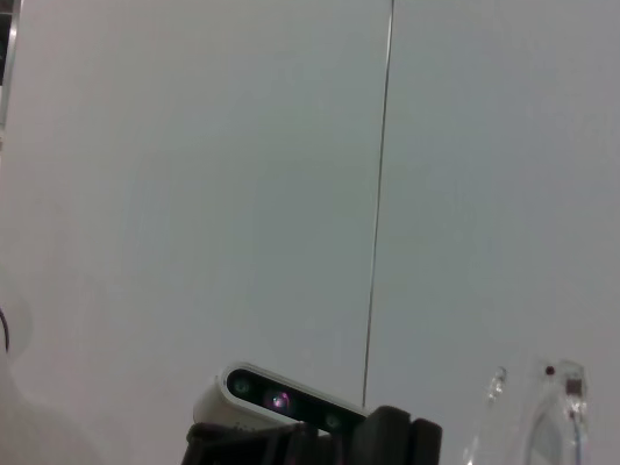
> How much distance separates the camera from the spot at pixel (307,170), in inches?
approx. 28.7 inches
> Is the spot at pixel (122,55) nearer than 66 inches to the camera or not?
yes
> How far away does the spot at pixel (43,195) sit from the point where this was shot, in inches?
approx. 29.0 inches
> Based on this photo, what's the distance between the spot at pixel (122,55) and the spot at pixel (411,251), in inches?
approx. 14.3 inches
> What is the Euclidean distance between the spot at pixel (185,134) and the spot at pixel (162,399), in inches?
approx. 10.7 inches
